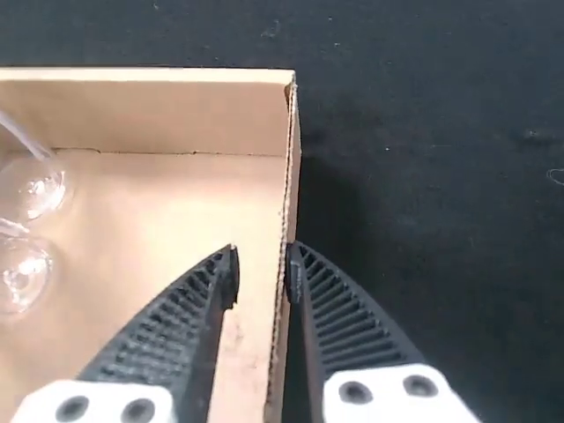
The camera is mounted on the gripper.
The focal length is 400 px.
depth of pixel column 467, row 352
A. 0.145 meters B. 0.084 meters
A. 0.145 meters
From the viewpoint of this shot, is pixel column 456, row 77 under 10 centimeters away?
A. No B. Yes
A. No
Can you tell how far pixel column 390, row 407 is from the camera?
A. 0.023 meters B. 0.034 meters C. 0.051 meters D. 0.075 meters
D. 0.075 meters
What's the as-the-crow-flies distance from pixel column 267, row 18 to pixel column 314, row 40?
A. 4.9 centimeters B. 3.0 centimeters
B. 3.0 centimeters
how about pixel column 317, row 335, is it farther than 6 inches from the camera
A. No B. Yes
A. No
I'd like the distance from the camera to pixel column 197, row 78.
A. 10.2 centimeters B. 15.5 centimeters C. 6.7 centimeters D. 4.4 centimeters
B. 15.5 centimeters
